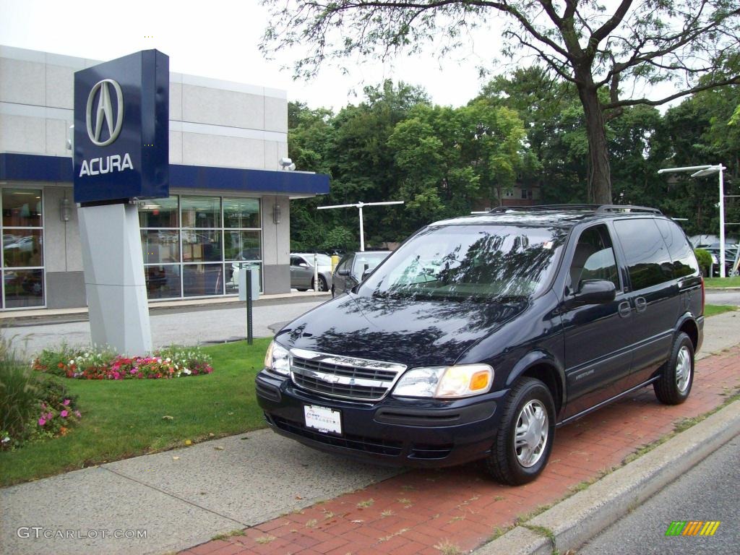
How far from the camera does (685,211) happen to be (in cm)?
5366

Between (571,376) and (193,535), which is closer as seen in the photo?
(193,535)

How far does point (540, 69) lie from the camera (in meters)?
13.5

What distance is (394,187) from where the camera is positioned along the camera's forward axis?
57.4 m

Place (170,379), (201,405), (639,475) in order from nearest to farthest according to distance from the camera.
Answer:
(639,475) < (201,405) < (170,379)

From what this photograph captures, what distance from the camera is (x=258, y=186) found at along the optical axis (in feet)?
71.9

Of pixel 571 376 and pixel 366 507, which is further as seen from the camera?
pixel 571 376

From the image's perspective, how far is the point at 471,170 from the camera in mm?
54125

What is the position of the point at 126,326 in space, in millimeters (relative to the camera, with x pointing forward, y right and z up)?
(8680, -3063, -614)

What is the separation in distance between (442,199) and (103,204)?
48004mm

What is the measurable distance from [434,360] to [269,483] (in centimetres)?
144

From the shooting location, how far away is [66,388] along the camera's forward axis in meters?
5.98

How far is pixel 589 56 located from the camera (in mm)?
11883

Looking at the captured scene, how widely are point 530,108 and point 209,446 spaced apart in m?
11.8

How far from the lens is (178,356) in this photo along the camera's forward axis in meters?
8.59

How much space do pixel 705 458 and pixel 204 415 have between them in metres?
4.27

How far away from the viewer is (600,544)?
159 inches

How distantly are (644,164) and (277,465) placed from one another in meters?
56.3

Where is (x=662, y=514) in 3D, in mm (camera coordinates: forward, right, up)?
(4461, 1892, -1537)

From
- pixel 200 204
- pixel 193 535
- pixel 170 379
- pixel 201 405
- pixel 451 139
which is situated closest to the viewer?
pixel 193 535

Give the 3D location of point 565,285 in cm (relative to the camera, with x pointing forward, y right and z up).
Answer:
(520, 147, -6)

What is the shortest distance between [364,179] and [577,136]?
58.5ft

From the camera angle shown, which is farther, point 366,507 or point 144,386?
point 144,386
